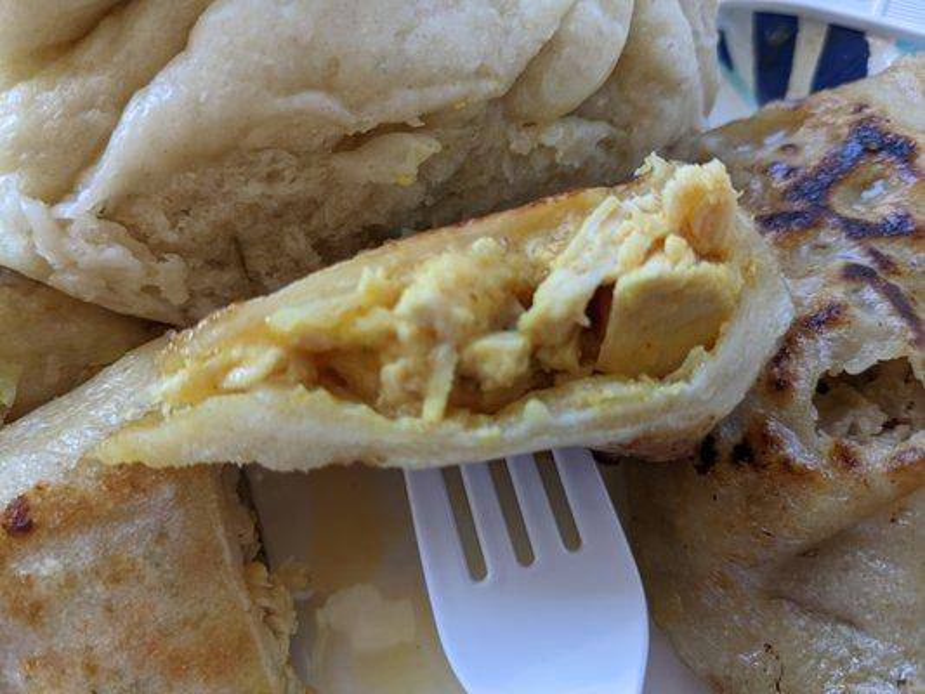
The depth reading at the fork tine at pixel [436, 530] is 0.213 metres.
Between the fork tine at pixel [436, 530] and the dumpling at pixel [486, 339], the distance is 0.049 metres.
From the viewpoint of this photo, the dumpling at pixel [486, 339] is 0.171 metres away.
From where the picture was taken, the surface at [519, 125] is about 0.208 metres away.
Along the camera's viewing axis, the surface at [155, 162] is 0.194 metres out.
